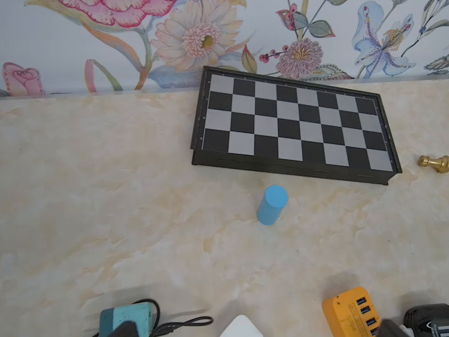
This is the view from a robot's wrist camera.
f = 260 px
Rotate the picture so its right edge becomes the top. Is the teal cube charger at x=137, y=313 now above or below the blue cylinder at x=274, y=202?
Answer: Below.
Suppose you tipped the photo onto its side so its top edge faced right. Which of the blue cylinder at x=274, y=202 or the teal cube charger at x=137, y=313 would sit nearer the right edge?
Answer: The blue cylinder.
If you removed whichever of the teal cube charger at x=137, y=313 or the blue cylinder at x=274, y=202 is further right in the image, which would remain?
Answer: The teal cube charger.
